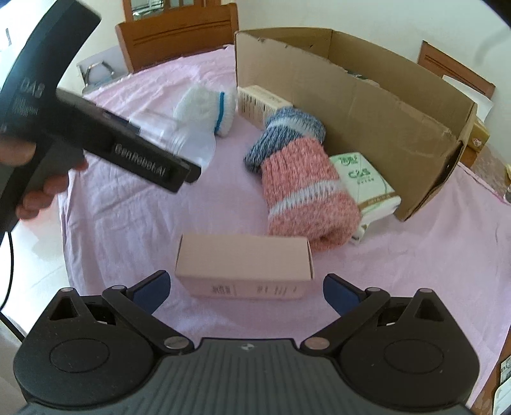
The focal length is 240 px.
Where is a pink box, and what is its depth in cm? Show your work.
Pixel: (244, 266)
Endpoints: (175, 263), (313, 269)
Size in the image = √((313 − 175)² + (269 − 263)²) = 138 px
Real size ≈ 8.0 cm
Distance from the camera = focal length × real size ÷ size in the image = 240 × 8.0 ÷ 138 = 13.9 cm
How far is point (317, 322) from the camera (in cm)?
14.8
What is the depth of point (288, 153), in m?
0.179
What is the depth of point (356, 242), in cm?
18.2
